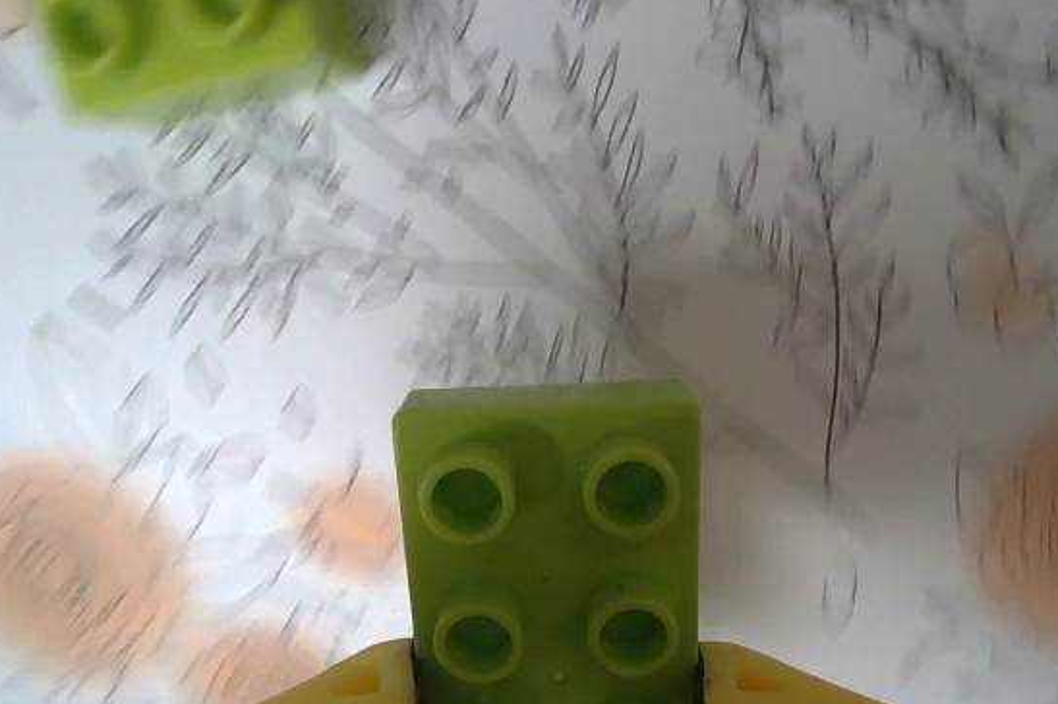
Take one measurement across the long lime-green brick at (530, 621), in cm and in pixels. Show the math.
True size ≈ 3.0 cm
Opposite edges: (414, 621), (695, 621)
Size in the image = 695 - 414 = 281 px
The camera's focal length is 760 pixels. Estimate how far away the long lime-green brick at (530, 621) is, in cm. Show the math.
Depth = focal length × true size / size in the image = 760 × 3.0 / 281 = 8.1 cm
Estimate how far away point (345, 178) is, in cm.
10.7
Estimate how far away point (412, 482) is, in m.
0.077
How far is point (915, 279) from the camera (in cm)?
10.6
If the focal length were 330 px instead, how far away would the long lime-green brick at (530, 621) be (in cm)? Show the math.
Depth = focal length × true size / size in the image = 330 × 3.0 / 281 = 3.5 cm
